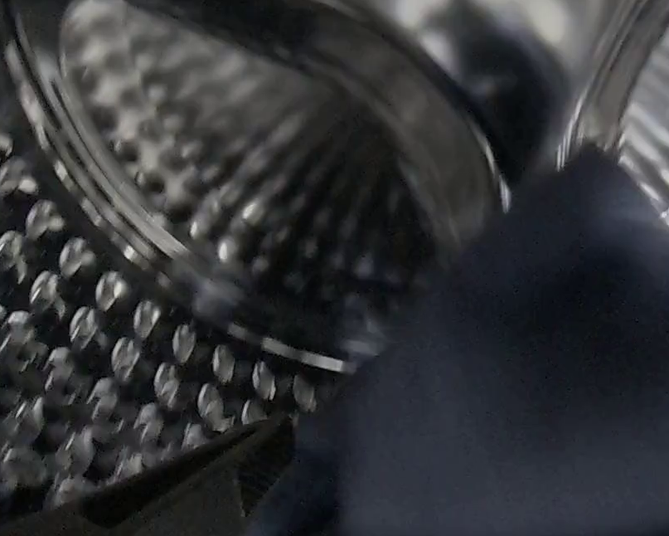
Question: I want to know how far the spot at pixel 107,80 is from the camera. Answer in cm.
Answer: 21.2

Question: distance camera the spot at pixel 153,10
Answer in cm.
Answer: 18.7

Question: Along the viewing direction, how far away is the spot at pixel 160,92? Answer in cm.
Answer: 20.3

Question: Please report the distance between the lens and the spot at pixel 192,20. Answer in cm.
Answer: 18.2

Question: For the log: distance between the spot at pixel 160,92 and the spot at pixel 133,75? Answer in cm.
Answer: 2.1

